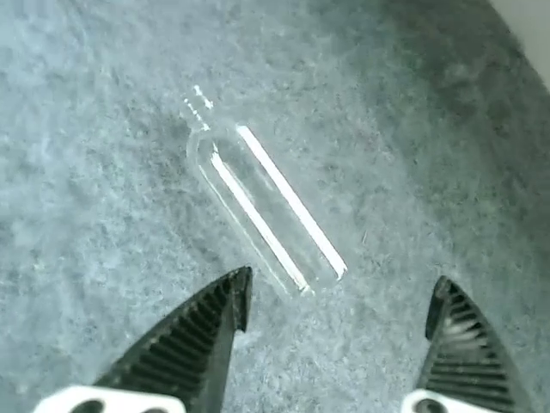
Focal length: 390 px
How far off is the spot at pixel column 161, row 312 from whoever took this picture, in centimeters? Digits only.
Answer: 18.4
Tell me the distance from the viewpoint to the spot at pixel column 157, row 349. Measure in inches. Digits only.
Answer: 3.4
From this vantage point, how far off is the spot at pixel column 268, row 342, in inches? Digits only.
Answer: 7.7
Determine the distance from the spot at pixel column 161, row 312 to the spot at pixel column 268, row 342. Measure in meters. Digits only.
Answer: 0.054
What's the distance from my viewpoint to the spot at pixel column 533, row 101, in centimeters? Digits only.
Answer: 30.6
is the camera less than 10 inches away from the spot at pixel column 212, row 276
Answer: Yes.
